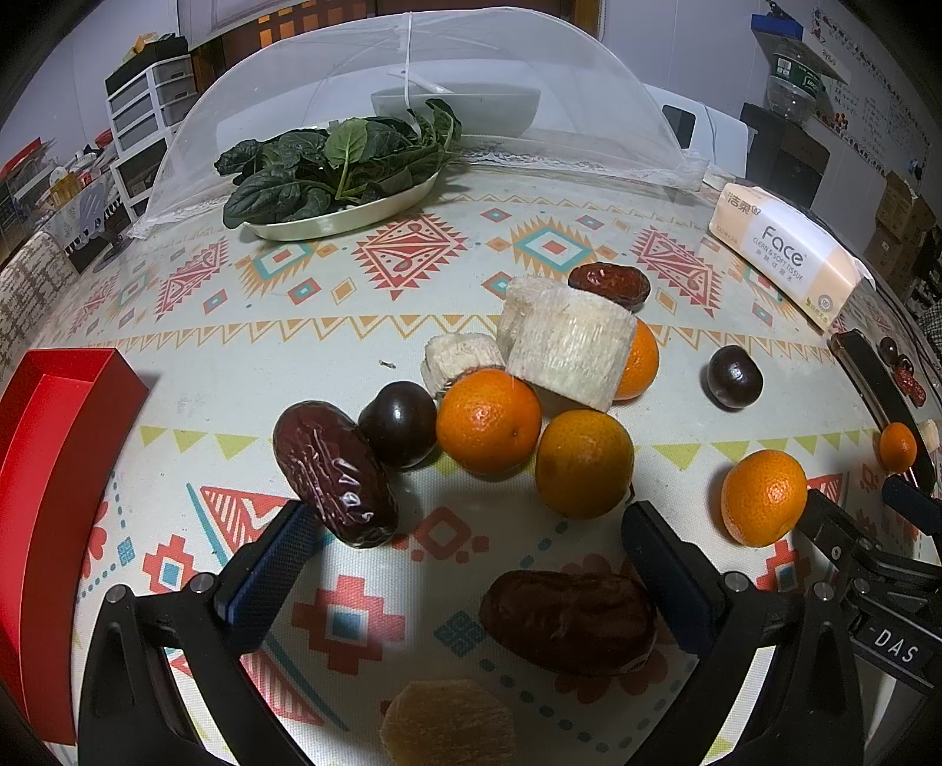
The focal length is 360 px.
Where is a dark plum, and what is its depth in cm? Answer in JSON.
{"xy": [397, 432], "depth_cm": 10.8}
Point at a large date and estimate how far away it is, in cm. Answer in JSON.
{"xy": [332, 474], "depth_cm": 9.1}
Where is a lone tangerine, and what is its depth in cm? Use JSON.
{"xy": [764, 497], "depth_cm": 8.3}
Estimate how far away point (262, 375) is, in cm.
15.0
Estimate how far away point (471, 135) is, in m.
0.270
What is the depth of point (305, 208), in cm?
20.5
